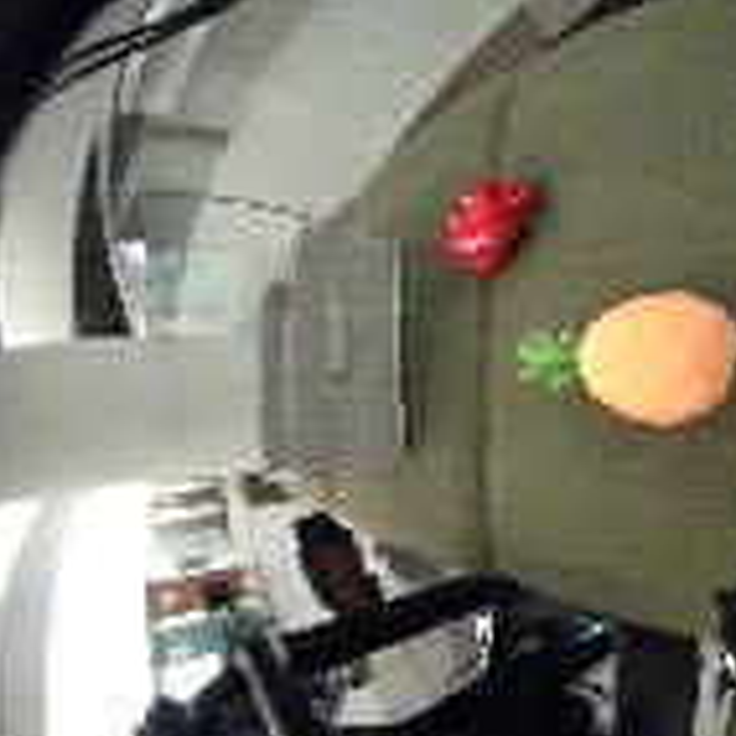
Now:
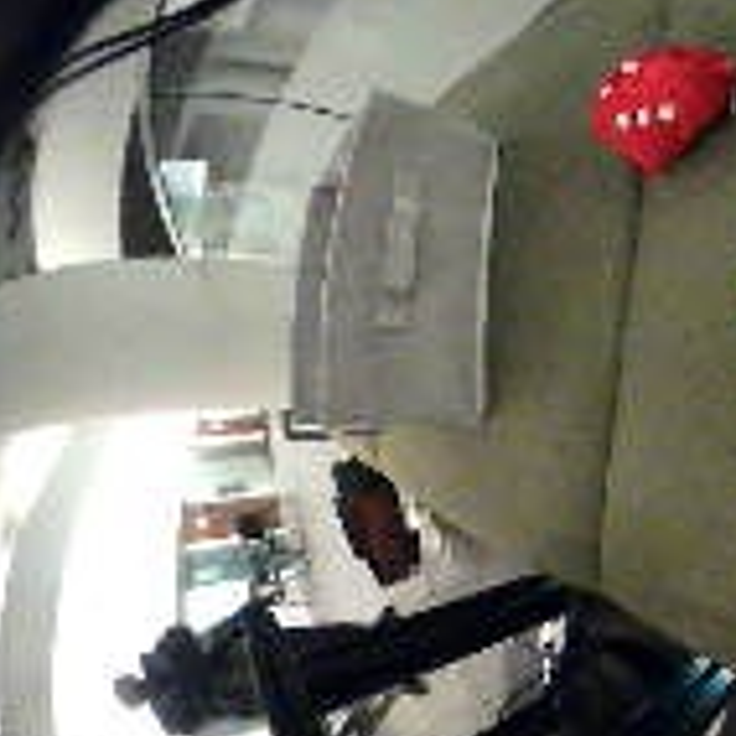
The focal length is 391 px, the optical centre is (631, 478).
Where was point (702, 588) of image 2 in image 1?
[548, 548]
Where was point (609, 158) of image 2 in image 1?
[462, 266]
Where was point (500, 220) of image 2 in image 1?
[405, 307]
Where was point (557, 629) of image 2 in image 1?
[487, 622]
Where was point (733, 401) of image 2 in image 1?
[544, 420]
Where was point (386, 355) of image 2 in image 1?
[331, 417]
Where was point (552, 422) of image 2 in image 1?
[449, 451]
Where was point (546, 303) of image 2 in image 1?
[438, 369]
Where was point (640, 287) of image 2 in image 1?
[489, 354]
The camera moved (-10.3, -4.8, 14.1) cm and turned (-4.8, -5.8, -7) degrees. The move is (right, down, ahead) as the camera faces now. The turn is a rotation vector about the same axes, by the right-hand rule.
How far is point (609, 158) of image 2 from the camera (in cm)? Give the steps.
Match in image 1: (462, 266)
Lens distortion: too large to triangulate
Depth ~ 27.3 cm
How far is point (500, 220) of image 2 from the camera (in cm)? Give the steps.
Match in image 1: (405, 307)
Lens distortion: too large to triangulate
Depth ~ 36.1 cm
